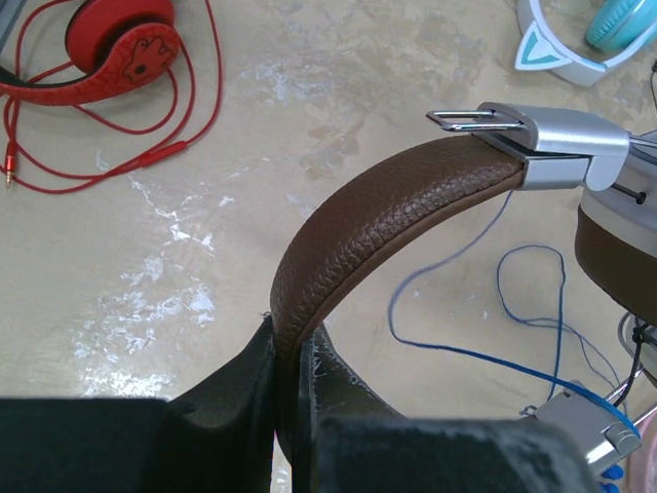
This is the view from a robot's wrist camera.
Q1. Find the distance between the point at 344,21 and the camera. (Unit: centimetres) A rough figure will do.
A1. The depth is 41 centimetres.

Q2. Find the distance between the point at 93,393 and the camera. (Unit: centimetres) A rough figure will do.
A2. The depth is 36 centimetres.

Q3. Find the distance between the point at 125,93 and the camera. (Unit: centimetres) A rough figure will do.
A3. The depth is 37 centimetres.

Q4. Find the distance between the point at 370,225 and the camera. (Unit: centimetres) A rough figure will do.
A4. The depth is 10 centimetres.

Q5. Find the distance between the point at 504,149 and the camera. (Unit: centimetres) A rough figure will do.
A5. The depth is 11 centimetres.

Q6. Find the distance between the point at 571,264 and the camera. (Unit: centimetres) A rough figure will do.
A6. The depth is 44 centimetres.

